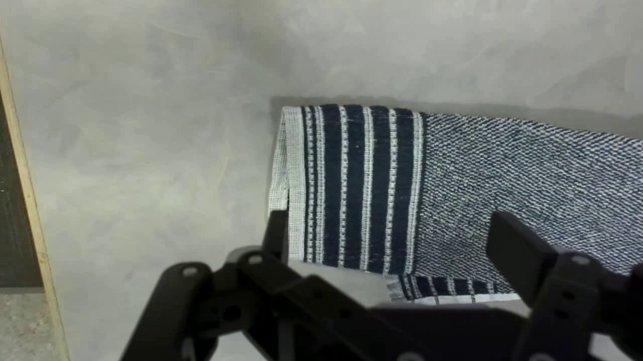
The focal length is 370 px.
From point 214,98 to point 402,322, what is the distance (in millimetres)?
257

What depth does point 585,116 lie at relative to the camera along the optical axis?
1.069 ft

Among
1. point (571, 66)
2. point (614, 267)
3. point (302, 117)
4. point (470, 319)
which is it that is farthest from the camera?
point (614, 267)

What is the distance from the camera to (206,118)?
0.996 feet

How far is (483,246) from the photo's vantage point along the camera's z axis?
32.3 centimetres

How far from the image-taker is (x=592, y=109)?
32.4cm

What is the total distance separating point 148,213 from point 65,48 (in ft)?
0.472

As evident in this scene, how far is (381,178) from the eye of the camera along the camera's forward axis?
30.1 centimetres

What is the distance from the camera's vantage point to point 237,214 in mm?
330

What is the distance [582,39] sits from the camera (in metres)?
0.306

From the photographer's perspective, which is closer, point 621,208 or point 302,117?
point 302,117

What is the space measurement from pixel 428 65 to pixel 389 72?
0.033 m

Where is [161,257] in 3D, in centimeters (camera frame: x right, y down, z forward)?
(-14.7, 6.9, 33.8)

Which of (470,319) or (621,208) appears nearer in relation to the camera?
(470,319)

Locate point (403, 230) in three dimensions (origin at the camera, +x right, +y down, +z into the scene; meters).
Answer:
(0.070, 0.041, 0.315)

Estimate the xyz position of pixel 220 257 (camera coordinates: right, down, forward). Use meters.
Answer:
(-0.094, 0.070, 0.342)

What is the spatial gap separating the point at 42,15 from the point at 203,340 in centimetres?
29.3

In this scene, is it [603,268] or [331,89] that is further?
[331,89]

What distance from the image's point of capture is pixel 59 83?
0.288 m

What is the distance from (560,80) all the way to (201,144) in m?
0.311

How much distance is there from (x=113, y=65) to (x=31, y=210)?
0.147 m

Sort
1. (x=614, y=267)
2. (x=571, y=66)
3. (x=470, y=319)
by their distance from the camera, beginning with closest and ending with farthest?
(x=470, y=319), (x=571, y=66), (x=614, y=267)

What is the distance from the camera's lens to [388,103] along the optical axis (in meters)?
0.310
